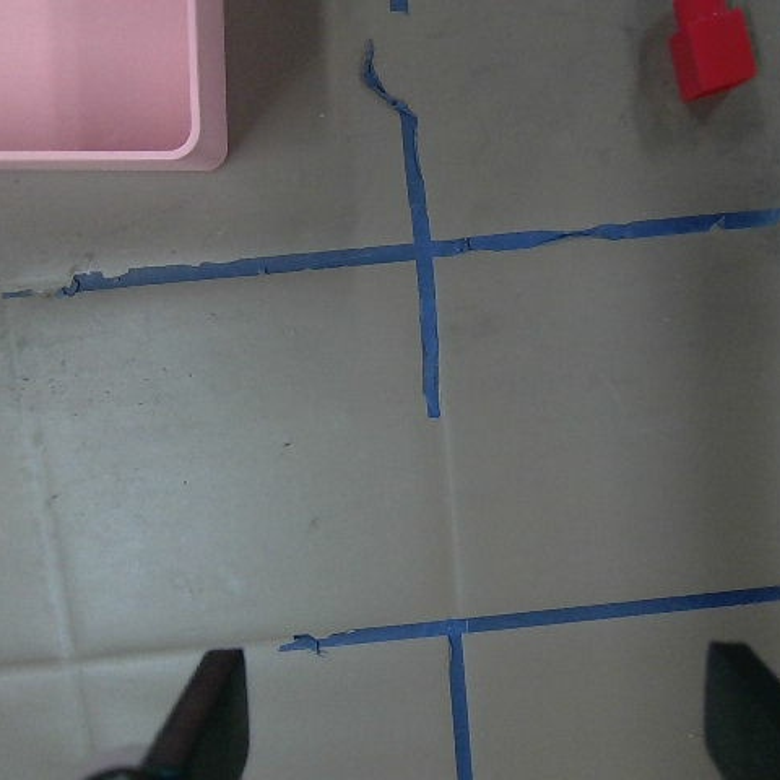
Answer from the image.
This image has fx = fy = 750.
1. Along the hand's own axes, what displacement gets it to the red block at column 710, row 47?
right: 148 millimeters, up: 221 millimeters, forward: 269 millimeters
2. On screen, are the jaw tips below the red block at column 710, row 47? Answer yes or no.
yes
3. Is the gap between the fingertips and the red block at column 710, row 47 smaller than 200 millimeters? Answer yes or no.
no
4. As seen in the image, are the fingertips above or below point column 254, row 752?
above
